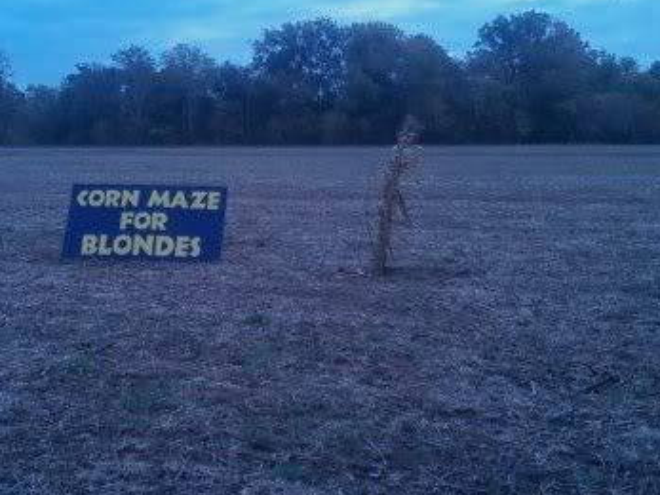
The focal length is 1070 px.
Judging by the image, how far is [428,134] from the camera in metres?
80.4

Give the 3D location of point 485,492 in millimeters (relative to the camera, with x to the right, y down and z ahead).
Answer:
(829, 1308, 5902)

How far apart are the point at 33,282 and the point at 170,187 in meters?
2.88

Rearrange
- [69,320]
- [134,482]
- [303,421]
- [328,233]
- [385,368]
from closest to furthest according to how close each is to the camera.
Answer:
[134,482], [303,421], [385,368], [69,320], [328,233]

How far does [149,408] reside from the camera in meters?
7.13

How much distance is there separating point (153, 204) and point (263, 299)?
12.1ft

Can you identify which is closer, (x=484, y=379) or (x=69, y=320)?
(x=484, y=379)

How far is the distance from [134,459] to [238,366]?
207 cm

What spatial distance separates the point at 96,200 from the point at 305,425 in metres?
8.10

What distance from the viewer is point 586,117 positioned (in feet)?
263

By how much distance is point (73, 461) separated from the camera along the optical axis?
618cm

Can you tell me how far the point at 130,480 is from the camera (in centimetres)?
590

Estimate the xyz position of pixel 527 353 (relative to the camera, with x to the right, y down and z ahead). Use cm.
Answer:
(157, 84, 874)

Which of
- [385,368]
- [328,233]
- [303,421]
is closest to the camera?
[303,421]

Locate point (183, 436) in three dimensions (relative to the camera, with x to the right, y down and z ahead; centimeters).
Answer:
(-91, 117, 661)

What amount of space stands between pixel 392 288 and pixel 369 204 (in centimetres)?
1111

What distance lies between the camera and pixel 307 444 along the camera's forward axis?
650cm

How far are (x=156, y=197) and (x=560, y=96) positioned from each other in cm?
7054

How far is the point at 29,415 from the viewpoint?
697 cm

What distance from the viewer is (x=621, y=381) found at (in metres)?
7.93

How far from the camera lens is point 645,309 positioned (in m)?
10.5

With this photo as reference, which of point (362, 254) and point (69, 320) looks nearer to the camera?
point (69, 320)

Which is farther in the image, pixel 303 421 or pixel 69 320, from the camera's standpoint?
pixel 69 320
